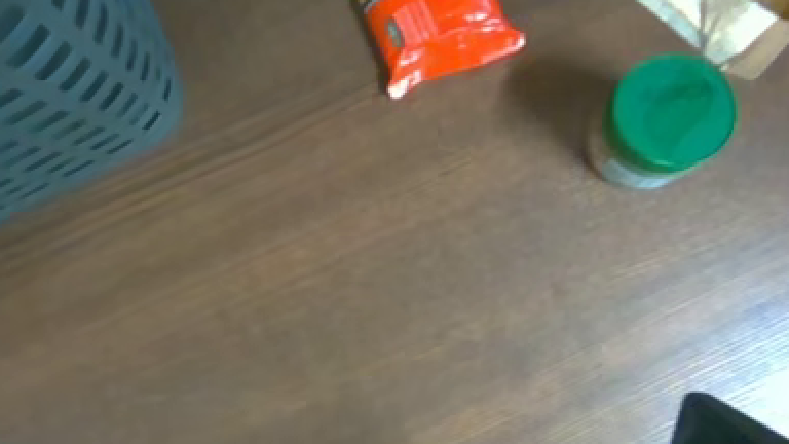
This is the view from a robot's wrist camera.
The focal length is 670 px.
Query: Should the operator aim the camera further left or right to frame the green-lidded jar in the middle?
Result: Right.
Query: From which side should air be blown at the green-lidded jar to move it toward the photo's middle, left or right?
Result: Right.
